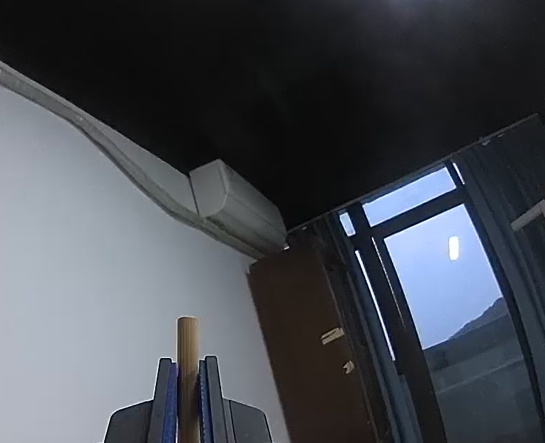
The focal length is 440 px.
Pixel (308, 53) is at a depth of 2.09 meters.
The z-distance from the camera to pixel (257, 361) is 2.17 meters.
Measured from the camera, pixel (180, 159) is 2.38 meters away.
